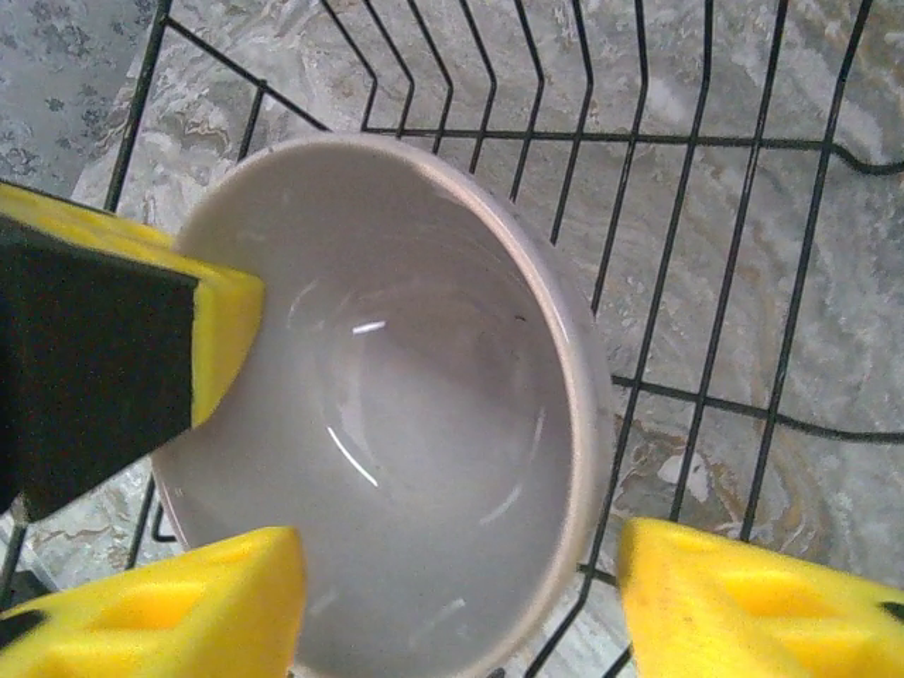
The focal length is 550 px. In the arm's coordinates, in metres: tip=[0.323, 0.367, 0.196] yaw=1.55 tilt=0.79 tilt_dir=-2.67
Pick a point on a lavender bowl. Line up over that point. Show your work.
Lavender bowl: at (424, 424)
Spot straight below the gripper: (532, 526)
Offset right in the picture ≈ -0.034 m
Offset up in the picture ≈ 0.026 m
Picture right, in the arm's axes = (cos(yaw), sin(yaw)) = (cos(1.55), sin(1.55)) = (0.021, 1.000)
Picture up, in the arm's axes = (-sin(yaw), cos(yaw)) = (-1.000, 0.021)
Move = offset right * picture right + offset up * picture up = -0.034 * (0.021, 1.000) + 0.026 * (-1.000, 0.021) = (-0.027, -0.033) m
Target = tip + move = (0.323, 0.367) + (-0.027, -0.033) = (0.296, 0.334) m
Length of the move = sqrt((-0.027)^2 + (-0.033)^2) = 0.043 m
Lined up already (within 0.02 m)? 0.043 >= 0.02, so no
